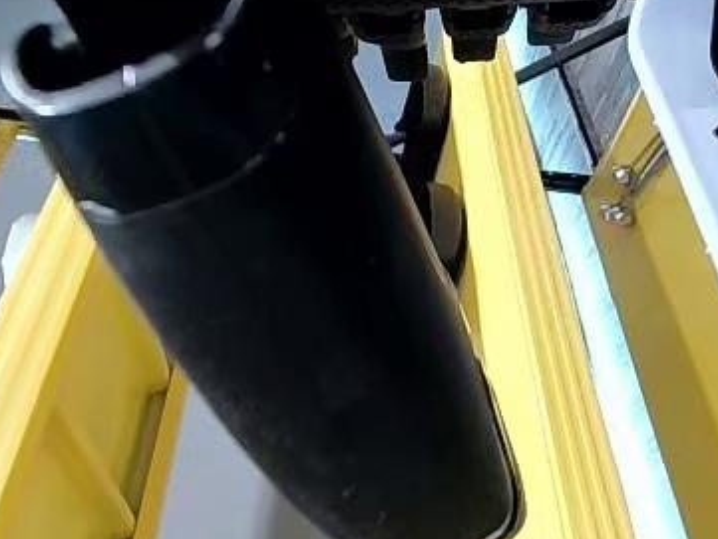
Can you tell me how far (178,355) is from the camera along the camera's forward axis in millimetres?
70

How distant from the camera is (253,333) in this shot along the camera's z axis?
6.5 cm

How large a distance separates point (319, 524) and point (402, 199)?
0.047 meters

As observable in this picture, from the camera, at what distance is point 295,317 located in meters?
0.064

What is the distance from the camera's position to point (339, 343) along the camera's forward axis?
0.067 metres

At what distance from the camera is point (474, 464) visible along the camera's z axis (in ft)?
0.277

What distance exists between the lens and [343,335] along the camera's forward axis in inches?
2.61

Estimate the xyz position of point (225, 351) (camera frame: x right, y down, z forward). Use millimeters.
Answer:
(-14, 9, 67)

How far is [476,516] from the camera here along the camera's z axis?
8.9cm

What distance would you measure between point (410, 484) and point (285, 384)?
2.4 cm

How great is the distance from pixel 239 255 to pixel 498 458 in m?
0.054

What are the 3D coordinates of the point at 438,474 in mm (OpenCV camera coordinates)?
(11, 27, 81)

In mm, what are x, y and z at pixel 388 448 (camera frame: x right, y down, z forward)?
(4, 22, 76)

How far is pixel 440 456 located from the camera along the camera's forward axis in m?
0.079

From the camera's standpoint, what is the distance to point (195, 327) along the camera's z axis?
65mm

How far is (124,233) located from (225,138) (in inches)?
0.57

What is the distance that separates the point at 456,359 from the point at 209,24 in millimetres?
48
